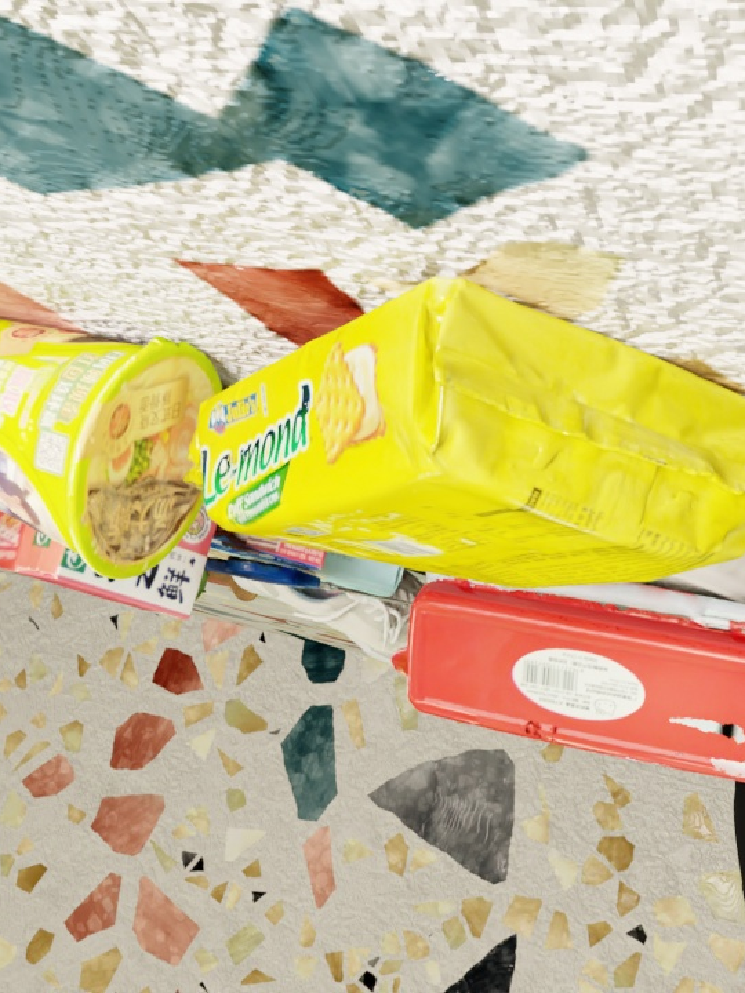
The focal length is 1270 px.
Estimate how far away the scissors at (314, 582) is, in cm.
88.6
